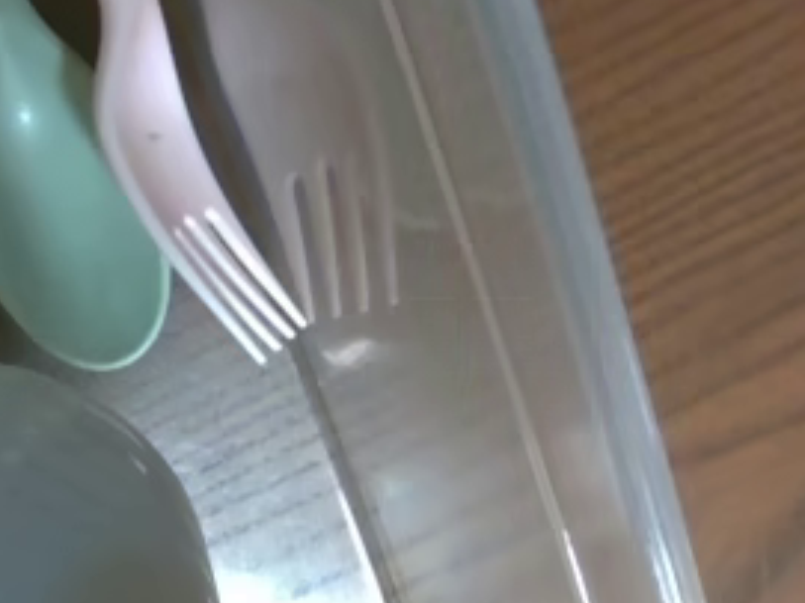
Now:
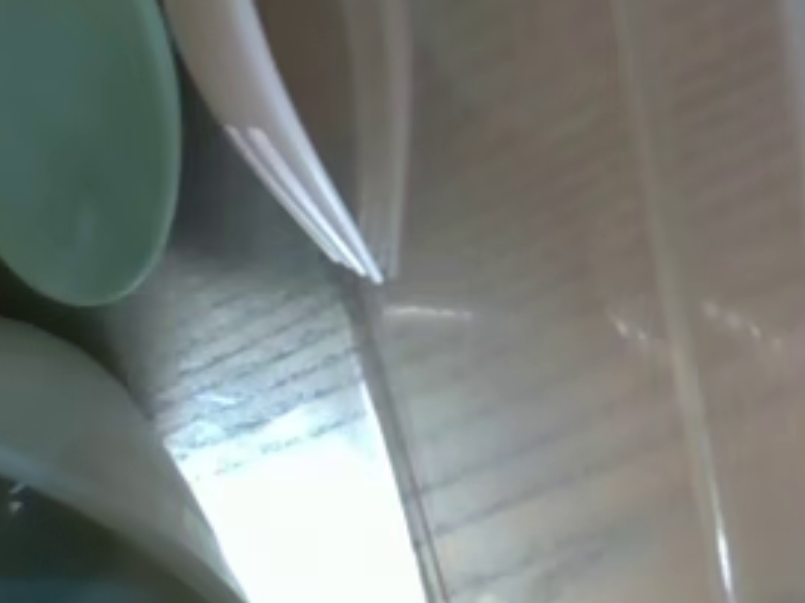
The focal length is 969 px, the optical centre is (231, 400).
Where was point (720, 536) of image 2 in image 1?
out of view
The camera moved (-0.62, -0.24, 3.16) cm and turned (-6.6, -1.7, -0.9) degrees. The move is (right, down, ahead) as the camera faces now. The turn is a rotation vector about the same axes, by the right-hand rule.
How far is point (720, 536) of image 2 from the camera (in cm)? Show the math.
Same point in image 1: out of view, so can't triangulate
Depth ≈ 16.8 cm
